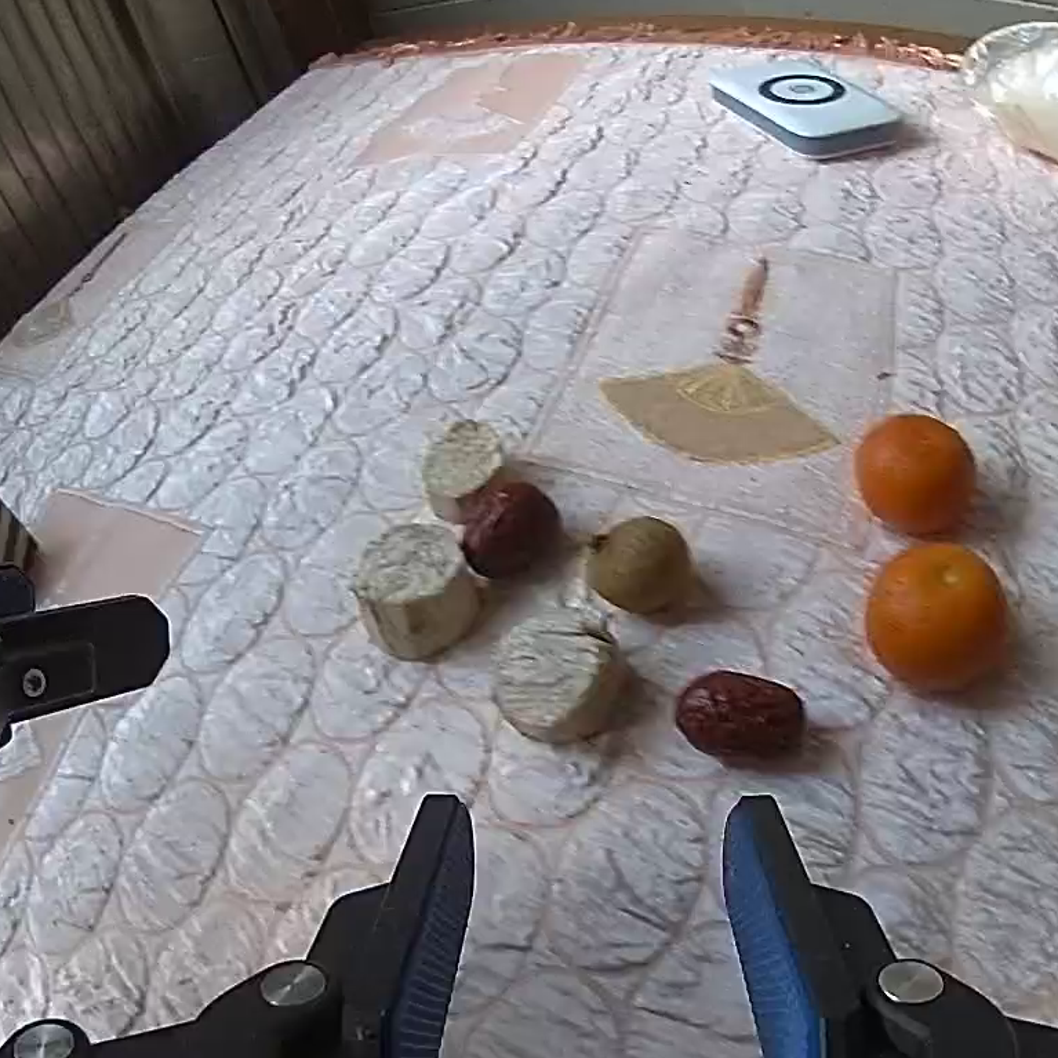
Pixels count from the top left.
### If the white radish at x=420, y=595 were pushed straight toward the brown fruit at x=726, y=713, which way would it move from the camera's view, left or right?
right

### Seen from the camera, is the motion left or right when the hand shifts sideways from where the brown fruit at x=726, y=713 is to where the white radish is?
left

